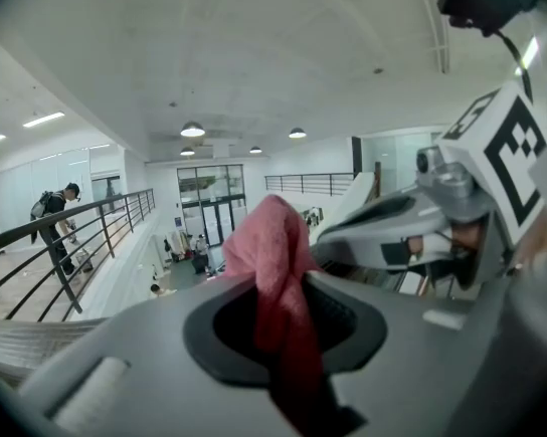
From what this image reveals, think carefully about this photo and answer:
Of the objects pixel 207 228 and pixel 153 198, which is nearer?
pixel 153 198

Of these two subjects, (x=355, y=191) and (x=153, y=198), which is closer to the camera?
(x=355, y=191)

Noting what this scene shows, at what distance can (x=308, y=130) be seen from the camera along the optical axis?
4.917m

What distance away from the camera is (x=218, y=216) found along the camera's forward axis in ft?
25.432

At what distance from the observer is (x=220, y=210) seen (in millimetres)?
7766

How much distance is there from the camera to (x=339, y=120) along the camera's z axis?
3.855 metres

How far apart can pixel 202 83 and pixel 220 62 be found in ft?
2.791

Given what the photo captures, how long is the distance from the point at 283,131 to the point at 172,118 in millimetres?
4418

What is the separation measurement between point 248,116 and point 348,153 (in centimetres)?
380.3

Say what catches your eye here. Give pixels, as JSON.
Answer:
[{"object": "cloth", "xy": [274, 249]}]

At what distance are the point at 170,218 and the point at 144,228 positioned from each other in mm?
3559

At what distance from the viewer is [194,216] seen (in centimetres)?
698.9

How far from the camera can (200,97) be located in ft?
10.309

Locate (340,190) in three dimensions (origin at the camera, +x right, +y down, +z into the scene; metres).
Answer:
(2.361, -0.956, 4.960)

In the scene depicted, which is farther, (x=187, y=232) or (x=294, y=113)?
(x=187, y=232)

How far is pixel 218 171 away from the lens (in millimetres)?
7241

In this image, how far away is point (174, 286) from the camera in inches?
183.18

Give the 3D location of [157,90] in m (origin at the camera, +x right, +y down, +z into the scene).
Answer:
(-2.895, -2.988, 2.322)
